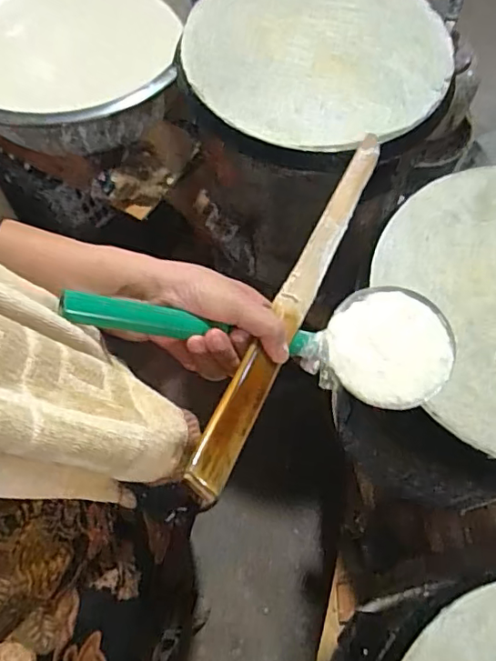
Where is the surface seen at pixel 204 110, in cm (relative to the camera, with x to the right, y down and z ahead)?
(-5.4, -28.9, 72.6)

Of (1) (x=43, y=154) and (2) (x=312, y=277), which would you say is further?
(1) (x=43, y=154)

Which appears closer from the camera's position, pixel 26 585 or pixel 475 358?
pixel 26 585

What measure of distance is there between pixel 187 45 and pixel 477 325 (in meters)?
0.54

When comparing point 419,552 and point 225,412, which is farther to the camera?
point 419,552

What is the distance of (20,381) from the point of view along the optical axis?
242 mm

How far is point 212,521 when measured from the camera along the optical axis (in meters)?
1.19

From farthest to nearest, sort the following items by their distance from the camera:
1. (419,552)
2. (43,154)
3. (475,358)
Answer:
(43,154) > (419,552) > (475,358)

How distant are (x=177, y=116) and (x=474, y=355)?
2.286 feet

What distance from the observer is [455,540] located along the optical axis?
0.82m

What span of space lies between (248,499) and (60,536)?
942 millimetres

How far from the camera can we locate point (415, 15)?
72.2cm

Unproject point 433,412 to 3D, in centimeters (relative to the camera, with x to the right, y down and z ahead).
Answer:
(18.7, 8.3, 52.5)

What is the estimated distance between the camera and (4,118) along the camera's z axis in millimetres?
808

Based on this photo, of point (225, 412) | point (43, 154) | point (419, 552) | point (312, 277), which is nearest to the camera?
point (225, 412)

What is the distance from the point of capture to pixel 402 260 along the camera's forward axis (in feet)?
1.93

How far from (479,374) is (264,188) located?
416 millimetres

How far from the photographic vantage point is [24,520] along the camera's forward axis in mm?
256

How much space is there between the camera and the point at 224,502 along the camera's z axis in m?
1.19

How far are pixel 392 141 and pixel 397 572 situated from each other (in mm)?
628

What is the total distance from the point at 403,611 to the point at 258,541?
1.840 feet

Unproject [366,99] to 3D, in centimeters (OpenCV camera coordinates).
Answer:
(15.6, -29.5, 69.5)

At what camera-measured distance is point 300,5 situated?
76.5 cm
